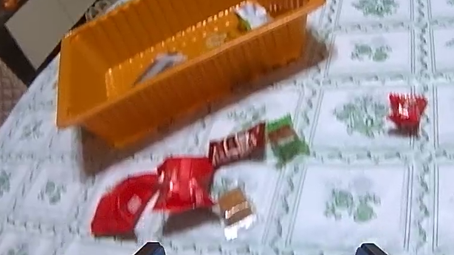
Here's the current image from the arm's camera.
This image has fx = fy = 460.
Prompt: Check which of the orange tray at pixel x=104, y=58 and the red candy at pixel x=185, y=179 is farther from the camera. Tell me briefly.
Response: The orange tray, by depth.

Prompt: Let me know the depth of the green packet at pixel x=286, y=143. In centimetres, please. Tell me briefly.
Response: Roughly 35.9 cm from the viewpoint.

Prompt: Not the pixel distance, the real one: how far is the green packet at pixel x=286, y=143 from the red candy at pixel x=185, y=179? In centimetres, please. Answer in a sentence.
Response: It's about 8.4 cm.

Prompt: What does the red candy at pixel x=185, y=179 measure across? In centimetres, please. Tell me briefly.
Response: About 4.0 cm across.

